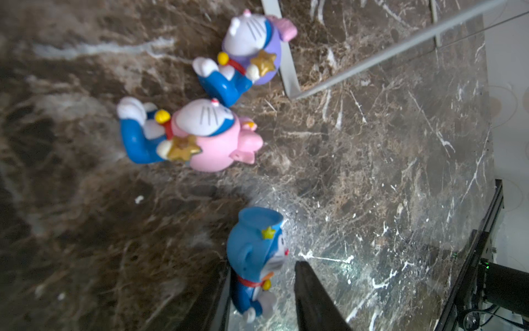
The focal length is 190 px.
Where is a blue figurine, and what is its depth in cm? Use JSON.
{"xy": [256, 247], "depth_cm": 7.8}
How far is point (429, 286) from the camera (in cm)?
24.2
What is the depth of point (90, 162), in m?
0.072
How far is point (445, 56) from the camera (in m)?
0.274
